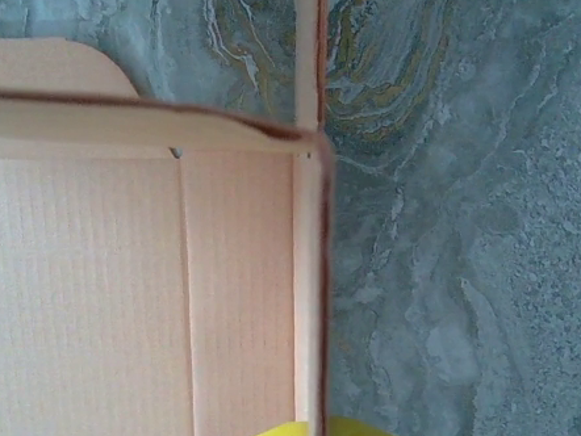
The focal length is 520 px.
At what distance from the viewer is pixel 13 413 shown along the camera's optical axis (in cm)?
18.7

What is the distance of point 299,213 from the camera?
6.77 inches

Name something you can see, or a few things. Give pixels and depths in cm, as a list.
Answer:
- paper box [86,317]: 18.0 cm

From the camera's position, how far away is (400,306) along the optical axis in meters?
0.18

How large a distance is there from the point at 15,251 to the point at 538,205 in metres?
0.18

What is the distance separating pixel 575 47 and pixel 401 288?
95 mm

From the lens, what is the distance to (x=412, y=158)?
0.17 meters

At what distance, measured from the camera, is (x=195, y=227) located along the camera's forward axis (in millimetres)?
174

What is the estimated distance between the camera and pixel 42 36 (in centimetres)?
17.5

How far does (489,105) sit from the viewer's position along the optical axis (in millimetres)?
167

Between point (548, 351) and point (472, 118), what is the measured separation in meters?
0.09

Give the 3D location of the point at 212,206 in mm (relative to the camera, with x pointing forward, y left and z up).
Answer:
(173, 26, 3)

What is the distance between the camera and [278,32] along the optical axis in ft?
0.56

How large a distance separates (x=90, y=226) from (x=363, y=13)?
11.4 centimetres

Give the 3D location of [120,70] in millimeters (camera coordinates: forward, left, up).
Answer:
(174, 56, 48)
